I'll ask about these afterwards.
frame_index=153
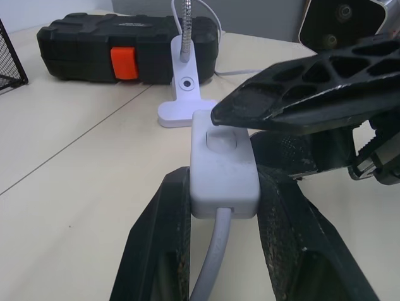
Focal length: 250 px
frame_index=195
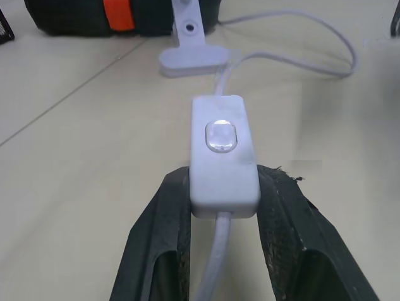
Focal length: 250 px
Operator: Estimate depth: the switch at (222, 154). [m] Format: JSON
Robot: {"answer_m": 0.089}
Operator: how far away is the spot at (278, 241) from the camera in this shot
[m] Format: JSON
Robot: {"answer_m": 0.068}
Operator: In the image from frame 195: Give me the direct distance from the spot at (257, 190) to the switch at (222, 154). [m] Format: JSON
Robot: {"answer_m": 0.018}
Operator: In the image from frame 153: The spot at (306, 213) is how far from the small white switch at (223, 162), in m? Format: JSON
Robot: {"answer_m": 0.034}
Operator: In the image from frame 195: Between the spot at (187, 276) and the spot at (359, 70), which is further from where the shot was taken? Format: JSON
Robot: {"answer": "spot at (359, 70)"}
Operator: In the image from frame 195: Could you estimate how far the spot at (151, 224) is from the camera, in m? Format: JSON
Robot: {"answer_m": 0.065}
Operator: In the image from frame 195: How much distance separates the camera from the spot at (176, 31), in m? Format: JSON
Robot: {"answer_m": 0.277}
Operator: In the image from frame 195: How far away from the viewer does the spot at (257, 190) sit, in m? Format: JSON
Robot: {"answer_m": 0.080}
